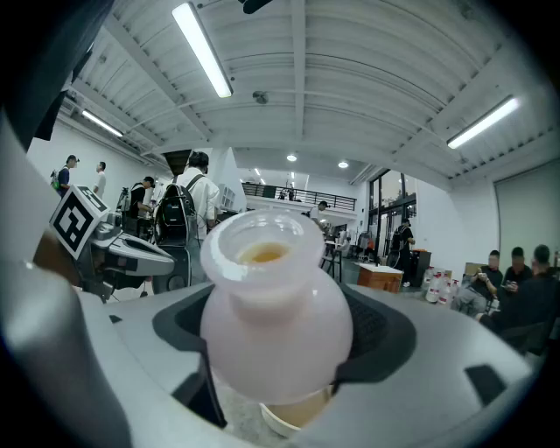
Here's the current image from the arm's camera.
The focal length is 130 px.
Prompt: The spot at (191,141) and the spot at (321,199): which of them is farther from the lens?
Response: spot at (321,199)

Prompt: What's nearer the camera in this picture, the container near (276,298) or the spot at (365,280)?
Response: container near (276,298)

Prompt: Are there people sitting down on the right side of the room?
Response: Yes, there are.

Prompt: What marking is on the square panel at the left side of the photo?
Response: It has a black-and-white blocky square marker pattern on it.

Prompt: Could you estimate how far the spot at (199,142) is from the camera? Give it in feet. Just the number.
Response: 7.7

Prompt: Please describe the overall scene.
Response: A gripper holds a pale pinkish, rounded vessel with an open top close to the camera. Behind it is a large, bright room with a white ribbed ceiling, strip lights and an upper railing. Several people are standing on the left and in the middle, and a few are sitting on the right.

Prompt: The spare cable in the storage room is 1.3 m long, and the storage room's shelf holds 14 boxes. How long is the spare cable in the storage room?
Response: 1.3 m

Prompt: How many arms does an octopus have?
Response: Eight

